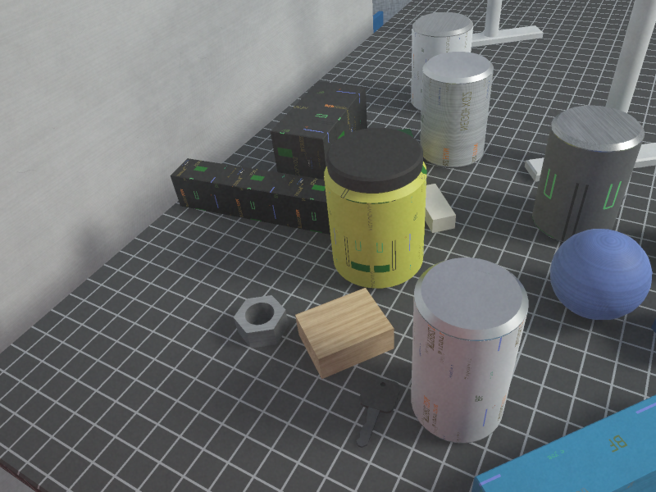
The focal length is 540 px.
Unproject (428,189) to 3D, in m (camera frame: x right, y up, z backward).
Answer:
(0.106, 0.060, -0.571)

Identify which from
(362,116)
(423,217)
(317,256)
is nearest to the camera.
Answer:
(423,217)

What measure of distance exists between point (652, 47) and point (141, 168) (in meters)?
0.781

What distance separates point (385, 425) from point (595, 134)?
294 mm

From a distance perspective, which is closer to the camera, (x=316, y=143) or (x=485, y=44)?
(x=316, y=143)

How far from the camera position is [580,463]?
0.312 m

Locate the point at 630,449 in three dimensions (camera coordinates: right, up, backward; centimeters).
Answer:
(17.7, -11.9, -31.6)

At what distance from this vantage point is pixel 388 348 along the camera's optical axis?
43.9 cm

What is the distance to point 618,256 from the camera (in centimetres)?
40.1

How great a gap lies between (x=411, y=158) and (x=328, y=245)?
0.150 m

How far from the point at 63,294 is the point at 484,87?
23.11 inches

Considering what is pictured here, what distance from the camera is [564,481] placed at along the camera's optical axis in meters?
0.306

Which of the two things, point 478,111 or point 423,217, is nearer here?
point 423,217

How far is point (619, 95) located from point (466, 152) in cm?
15.7

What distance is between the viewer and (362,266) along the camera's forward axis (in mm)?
471

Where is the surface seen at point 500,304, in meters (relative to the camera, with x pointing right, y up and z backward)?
(0.099, -0.034, -0.310)

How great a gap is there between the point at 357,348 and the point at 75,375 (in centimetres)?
23.7

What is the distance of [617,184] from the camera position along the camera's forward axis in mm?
466

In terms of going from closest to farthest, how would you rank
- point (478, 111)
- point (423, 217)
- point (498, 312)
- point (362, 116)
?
point (498, 312) → point (423, 217) → point (478, 111) → point (362, 116)

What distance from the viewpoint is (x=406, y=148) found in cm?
43.9

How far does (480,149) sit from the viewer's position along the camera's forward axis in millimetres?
617

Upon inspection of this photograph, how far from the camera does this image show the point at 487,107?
0.587 m
